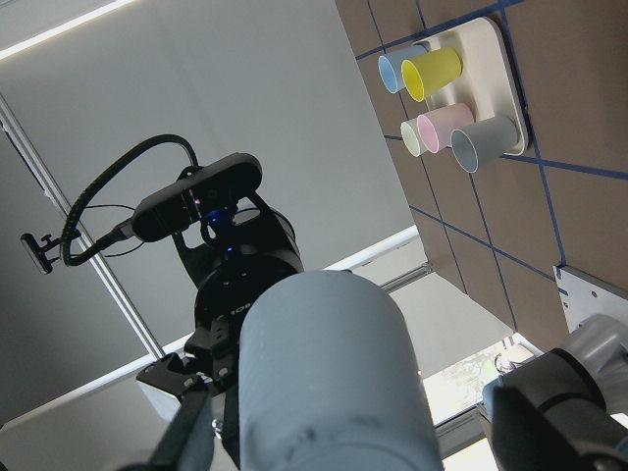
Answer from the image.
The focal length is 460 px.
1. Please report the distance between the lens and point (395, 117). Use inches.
47.8 in
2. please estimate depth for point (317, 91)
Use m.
2.238 m
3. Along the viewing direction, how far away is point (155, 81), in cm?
211.5 cm
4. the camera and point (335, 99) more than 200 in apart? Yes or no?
no
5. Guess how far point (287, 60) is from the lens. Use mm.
2173 mm
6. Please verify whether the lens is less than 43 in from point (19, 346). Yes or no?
no
